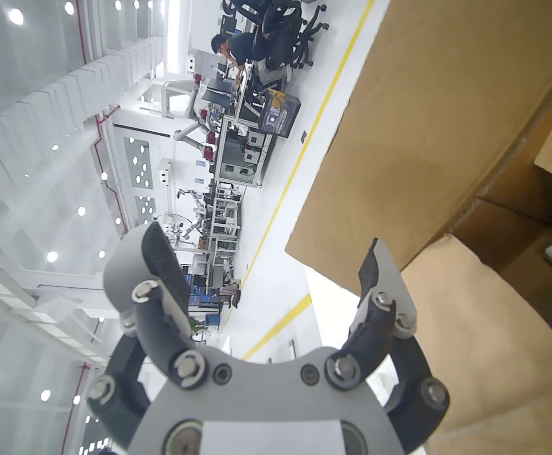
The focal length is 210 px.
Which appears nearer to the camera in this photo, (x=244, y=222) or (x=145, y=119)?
(x=244, y=222)

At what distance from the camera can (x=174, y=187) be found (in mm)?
7598

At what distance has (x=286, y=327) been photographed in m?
2.181

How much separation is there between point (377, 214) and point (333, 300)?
0.424 meters

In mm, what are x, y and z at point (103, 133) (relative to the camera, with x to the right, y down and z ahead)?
(-5623, -3243, 6653)

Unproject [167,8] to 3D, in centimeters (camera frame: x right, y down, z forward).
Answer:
(-301.3, -650.0, 548.9)

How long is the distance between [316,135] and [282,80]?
5.676 ft

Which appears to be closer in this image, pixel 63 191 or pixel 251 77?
pixel 251 77

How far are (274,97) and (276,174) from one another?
3.286ft

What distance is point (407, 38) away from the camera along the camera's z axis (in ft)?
0.436

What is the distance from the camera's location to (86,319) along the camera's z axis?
6405 millimetres

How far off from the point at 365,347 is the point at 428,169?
16.4 centimetres

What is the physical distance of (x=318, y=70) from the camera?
7.022 feet

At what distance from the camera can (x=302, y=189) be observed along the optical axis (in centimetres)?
221.6

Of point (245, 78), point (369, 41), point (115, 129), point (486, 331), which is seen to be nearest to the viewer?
point (486, 331)

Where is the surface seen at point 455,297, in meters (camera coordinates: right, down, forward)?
(0.147, 0.054, 0.154)

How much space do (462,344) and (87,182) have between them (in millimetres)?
9233

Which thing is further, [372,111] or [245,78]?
[245,78]

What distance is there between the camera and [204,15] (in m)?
5.401

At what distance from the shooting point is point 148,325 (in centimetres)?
7.0

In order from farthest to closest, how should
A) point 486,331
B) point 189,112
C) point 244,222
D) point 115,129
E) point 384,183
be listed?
point 115,129 > point 244,222 > point 189,112 > point 384,183 > point 486,331

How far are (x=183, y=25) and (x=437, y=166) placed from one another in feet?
28.731

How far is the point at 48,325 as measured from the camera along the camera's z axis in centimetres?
493.7
